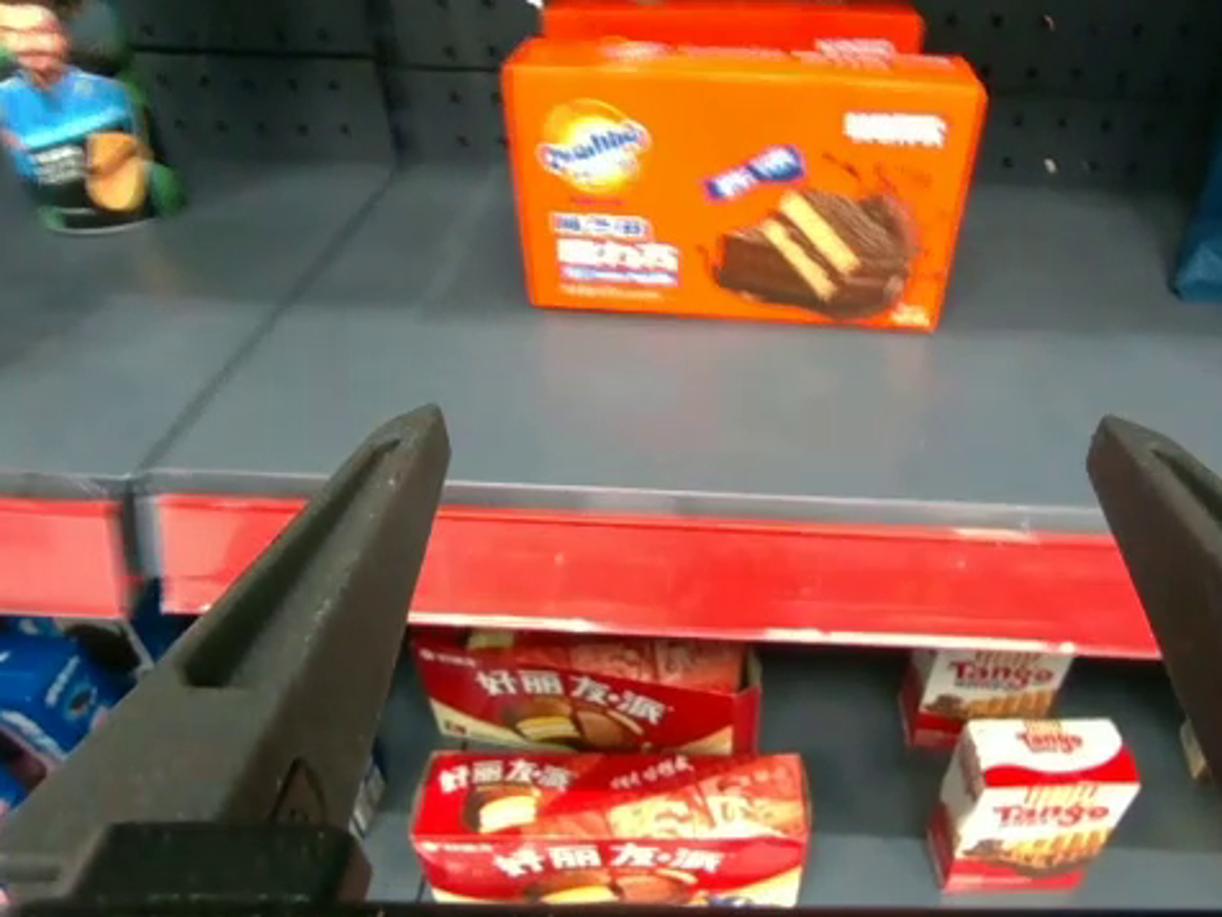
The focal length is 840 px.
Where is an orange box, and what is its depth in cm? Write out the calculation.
Pixel: (745, 175)
Endpoints: (511, 167), (964, 195)
Span in the image = sqrt((964 - 511)^2 + (195 - 167)^2) = 454 px
True span: about 19.0 cm
Depth = focal length * true span / span in the image = 840 * 19.0 / 454 = 35.2 cm
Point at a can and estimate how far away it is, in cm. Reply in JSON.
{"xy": [42, 50], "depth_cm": 37.5}
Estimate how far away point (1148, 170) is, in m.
0.52
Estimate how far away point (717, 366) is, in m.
0.35
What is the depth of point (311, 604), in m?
0.08
